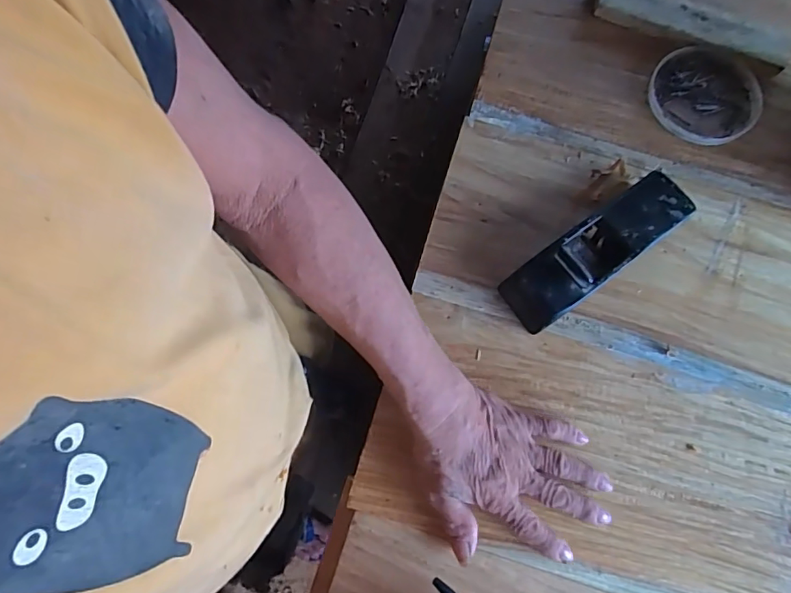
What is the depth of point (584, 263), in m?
0.468
